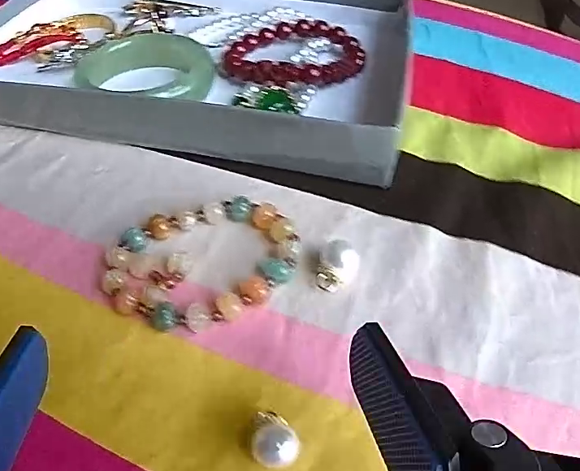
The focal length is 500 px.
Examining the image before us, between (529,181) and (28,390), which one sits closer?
(28,390)

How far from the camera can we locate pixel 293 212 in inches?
8.14

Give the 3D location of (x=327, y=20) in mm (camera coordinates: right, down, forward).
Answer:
(30, -146, 321)

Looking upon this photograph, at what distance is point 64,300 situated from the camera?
0.17 meters

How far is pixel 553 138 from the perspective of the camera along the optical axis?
25.2 cm

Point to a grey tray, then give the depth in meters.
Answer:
[165,131], 0.221 meters

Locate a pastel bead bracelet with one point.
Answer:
(201, 265)

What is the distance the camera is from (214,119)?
209mm

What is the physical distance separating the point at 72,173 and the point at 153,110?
0.166 ft

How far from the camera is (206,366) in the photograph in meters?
0.16

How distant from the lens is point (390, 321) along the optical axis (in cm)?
17.3

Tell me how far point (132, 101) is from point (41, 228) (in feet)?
0.23

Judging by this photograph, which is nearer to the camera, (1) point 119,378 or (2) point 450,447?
(2) point 450,447

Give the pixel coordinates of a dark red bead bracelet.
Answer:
(295, 49)

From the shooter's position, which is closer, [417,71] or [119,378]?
[119,378]

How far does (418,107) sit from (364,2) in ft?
0.34

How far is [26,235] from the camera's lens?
19.3 centimetres

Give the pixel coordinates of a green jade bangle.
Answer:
(145, 70)

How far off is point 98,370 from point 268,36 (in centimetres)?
22.4

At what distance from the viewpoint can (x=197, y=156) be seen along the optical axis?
0.23 meters

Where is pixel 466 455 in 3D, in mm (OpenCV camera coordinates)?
(32, 38, 77)
